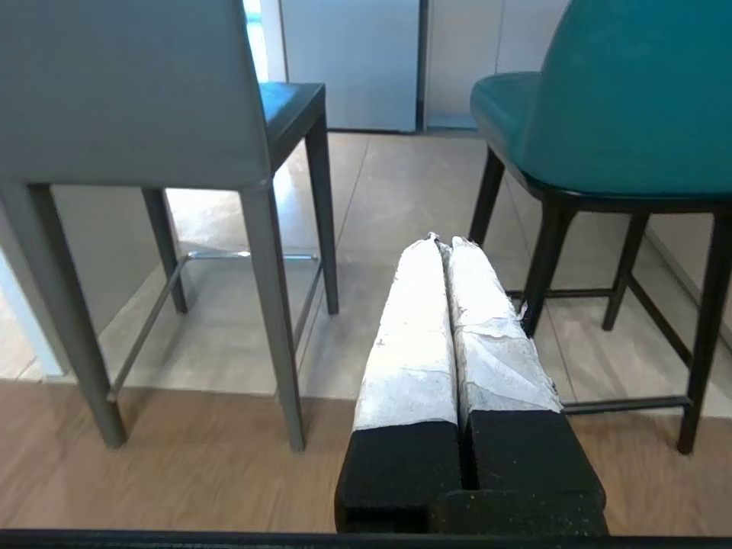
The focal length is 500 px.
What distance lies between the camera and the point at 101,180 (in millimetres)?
669

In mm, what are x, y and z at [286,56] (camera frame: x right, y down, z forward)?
(-369, -1021, 2337)

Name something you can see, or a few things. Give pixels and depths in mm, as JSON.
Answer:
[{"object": "teal stool", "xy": [671, 91], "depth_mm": 503}, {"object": "grey stool", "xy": [98, 84], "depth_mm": 599}]

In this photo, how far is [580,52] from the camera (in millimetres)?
508

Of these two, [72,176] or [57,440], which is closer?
[72,176]

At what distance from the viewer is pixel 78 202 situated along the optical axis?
1.15 meters

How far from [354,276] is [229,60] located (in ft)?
3.00

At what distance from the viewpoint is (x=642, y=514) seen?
813 millimetres

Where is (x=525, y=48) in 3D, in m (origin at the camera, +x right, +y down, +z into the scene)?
(0.754, -1.065, 2.272)

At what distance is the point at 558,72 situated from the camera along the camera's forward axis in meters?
0.54

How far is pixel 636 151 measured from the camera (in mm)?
555

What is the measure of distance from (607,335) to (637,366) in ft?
0.37

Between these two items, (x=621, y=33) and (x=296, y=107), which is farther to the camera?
(x=296, y=107)

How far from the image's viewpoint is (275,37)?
2291 mm

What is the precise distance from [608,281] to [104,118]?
130.8cm

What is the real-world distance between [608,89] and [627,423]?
29.15 inches

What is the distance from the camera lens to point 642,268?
56.85 inches

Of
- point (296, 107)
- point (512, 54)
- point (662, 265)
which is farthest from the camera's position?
point (512, 54)
